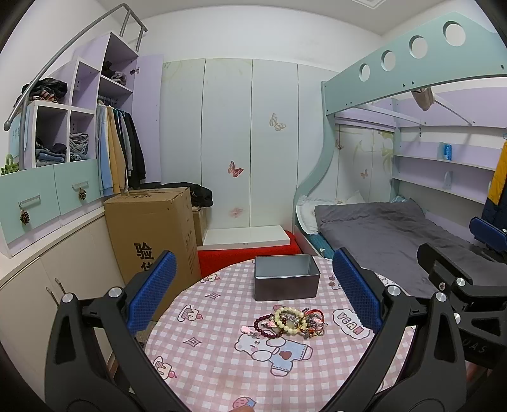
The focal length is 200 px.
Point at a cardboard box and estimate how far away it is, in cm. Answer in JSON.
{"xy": [199, 215], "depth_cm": 129.0}
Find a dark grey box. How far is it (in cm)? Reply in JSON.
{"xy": [285, 282], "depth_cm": 37.6}
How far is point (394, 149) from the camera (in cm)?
163.3
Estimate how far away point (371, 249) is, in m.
0.929
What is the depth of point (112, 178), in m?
0.940
